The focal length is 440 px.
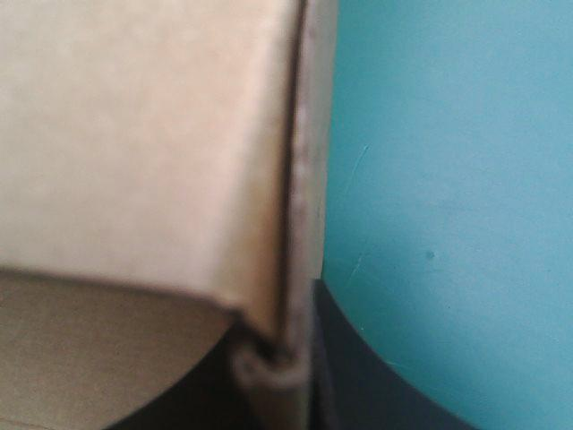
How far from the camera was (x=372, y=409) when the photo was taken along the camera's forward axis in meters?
0.064

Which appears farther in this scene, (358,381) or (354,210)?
(354,210)

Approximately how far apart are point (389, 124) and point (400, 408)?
7.77 inches

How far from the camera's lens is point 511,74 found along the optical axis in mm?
232

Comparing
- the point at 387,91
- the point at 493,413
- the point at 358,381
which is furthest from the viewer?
the point at 387,91

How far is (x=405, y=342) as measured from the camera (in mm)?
207

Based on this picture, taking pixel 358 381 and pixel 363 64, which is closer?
pixel 358 381

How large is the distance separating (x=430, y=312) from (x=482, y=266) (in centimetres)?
3.2

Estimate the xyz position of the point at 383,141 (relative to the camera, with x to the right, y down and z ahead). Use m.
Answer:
(0.054, -0.029, 0.243)

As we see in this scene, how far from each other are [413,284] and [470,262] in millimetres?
28

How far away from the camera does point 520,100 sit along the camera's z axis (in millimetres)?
226

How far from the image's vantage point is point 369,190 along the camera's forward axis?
9.30 inches

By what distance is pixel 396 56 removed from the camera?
257 millimetres

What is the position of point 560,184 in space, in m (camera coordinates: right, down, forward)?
(0.128, -0.004, 0.208)

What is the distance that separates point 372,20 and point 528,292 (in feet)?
0.573

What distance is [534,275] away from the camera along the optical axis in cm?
20.0

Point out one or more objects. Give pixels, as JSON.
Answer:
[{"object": "board", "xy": [135, 134]}]

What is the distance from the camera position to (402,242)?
0.222m
